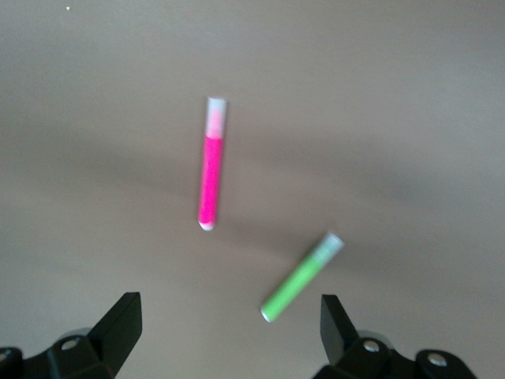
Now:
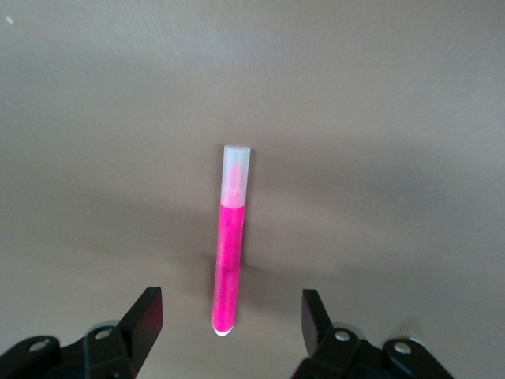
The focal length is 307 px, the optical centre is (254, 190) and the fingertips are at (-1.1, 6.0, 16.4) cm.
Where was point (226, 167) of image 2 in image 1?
[209, 111]
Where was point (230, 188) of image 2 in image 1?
[213, 125]
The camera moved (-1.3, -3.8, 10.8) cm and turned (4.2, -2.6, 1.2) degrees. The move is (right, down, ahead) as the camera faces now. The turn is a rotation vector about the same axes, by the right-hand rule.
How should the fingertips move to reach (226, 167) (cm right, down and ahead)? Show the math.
Same point in image 1: (209, 111)
Lens distortion: small
With the camera's turn undone = (209, 111) rotated by (-4.2, 2.6, -1.2) degrees = (222, 136)
Disparity in y = 136 − 167 = -31 px
Pixels from centre = 136 − 190 = -54 px
Depth = (focal length × move down − pixels from centre × move ahead) / disparity = (307 × (-3.8) − (-54) × 10.8) / (-31) = (-1166.6 − (-583.2)) / (-31) = -583.4 / (-31) = 18.8 cm
Right of the camera = (x − centre x) × depth / focal length = (226 − 254) × 18.8 / 307 = -1.7 cm
Down from the camera = (y − centre y) × depth / focal length = (167 − 190) × 18.8 / 307 = -1.4 cm
From the fingertips = (right, down, depth) − fingertips = (-1.7, -1.4, 18.8) − (-1.1, 6.0, 16.4) = (-0.6, -7.4, 2.4) cm
Is that point where the fingertips would close? no
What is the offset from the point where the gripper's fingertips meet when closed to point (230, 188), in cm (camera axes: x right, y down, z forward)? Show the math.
Same point in image 1: (213, 125)
Lens distortion: small
With the camera's turn undone = (213, 125) rotated by (-4.2, 2.6, -1.2) degrees = (226, 149)
Disparity in y = 149 − 188 = -39 px
Pixels from centre = 149 − 190 = -41 px
Depth = (focal length × move down − pixels from centre × move ahead) / disparity = (307 × (-3.8) − (-41) × 10.8) / (-39) = (-1166.6 − (-442.8)) / (-39) = -723.8 / (-39) = 18.6 cm
Right of the camera = (x − centre x) × depth / focal length = (230 − 254) × 18.6 / 307 = -1.5 cm
Down from the camera = (y − centre y) × depth / focal length = (188 − 190) × 18.6 / 307 = -0.1 cm
From the fingertips = (right, down, depth) − fingertips = (-1.5, -0.1, 18.6) − (-1.1, 6.0, 16.4) = (-0.4, -6.1, 2.2) cm
Is that point where the fingertips would close? no
